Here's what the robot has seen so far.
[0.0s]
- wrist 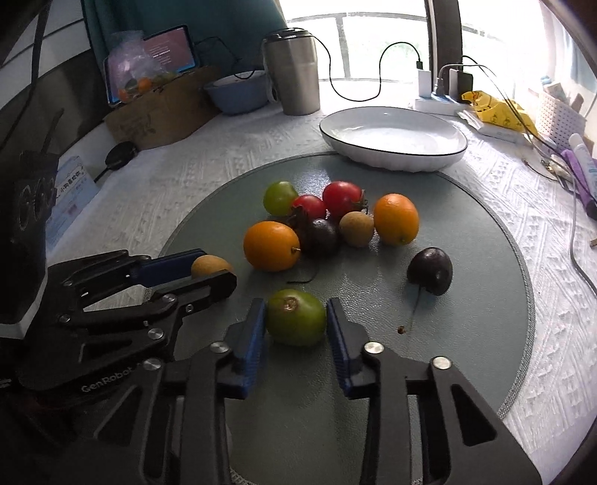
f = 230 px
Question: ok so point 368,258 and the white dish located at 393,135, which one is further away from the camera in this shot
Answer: The white dish located at 393,135

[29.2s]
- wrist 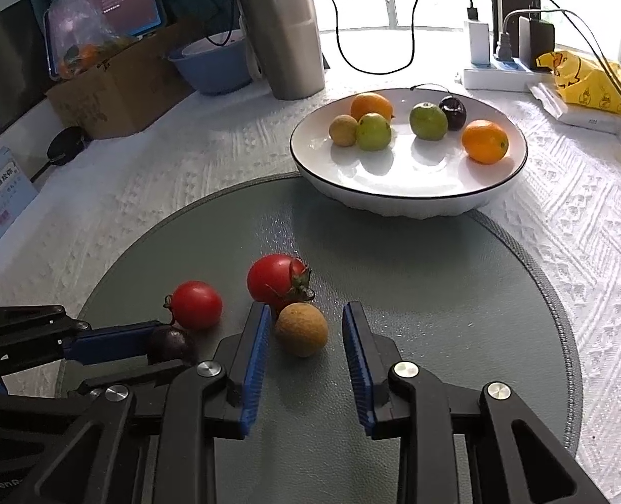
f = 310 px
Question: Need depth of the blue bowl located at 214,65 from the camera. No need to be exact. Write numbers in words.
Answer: Thirty-seven centimetres

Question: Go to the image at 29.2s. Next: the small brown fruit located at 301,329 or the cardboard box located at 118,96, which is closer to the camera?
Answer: The small brown fruit

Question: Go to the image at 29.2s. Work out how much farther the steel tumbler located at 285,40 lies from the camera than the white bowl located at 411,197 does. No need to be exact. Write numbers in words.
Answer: Fifteen centimetres

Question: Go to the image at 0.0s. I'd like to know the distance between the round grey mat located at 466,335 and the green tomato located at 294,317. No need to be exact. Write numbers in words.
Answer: Ten centimetres

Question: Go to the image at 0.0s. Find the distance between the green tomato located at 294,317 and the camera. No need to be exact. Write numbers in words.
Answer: Ten centimetres

